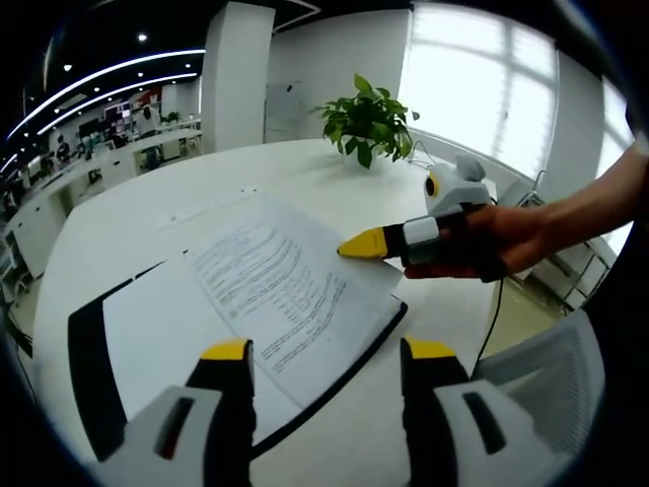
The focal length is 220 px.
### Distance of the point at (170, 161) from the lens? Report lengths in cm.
339 cm

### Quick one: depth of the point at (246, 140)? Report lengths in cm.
258 cm

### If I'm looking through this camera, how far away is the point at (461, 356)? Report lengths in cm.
21 cm

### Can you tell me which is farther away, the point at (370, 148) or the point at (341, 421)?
the point at (370, 148)

